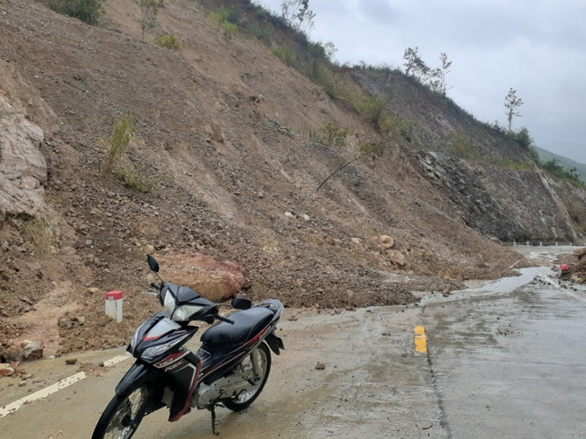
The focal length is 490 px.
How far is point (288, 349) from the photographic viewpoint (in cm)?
629

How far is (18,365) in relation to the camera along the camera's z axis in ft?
18.8

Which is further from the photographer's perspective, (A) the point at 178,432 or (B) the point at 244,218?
(B) the point at 244,218

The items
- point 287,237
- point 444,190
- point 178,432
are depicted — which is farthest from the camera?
point 444,190

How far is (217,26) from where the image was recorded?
33.8 metres

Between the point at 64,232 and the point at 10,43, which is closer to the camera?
the point at 64,232

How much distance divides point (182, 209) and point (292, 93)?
21.8 m

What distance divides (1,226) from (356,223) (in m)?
12.8

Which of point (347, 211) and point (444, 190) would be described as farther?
point (444, 190)

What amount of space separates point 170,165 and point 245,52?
20.3m

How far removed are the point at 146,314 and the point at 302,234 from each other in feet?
24.9

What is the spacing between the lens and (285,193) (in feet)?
60.7

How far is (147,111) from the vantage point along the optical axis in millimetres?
17385

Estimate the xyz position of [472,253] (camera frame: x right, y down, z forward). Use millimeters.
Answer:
(8363, 1577, 22602)

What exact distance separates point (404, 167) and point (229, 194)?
21566 millimetres

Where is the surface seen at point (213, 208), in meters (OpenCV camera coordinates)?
(-2.26, -0.31, 13.91)

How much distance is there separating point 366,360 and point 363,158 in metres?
23.4

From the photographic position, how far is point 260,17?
4620cm

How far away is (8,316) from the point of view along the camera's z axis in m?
6.80

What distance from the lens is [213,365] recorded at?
3953mm

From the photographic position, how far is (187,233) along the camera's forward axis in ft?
36.5

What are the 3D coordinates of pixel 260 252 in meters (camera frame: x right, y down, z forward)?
(-0.78, 0.80, 11.86)

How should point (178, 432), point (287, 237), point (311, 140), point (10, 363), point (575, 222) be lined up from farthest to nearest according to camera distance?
point (575, 222) → point (311, 140) → point (287, 237) → point (10, 363) → point (178, 432)
